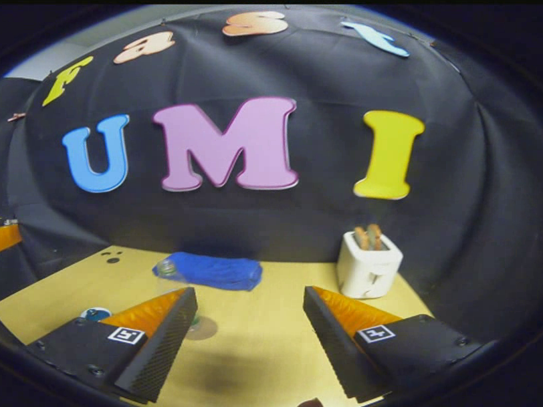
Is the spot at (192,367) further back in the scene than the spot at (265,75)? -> no
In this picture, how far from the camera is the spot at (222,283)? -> 0.546 m
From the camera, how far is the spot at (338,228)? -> 0.594 m
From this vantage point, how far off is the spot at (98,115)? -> 0.449 m
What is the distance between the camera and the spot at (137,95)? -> 0.457 m
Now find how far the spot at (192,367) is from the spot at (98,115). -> 0.801 m
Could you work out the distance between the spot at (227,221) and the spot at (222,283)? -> 0.203 m
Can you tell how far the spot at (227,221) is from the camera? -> 0.607 m
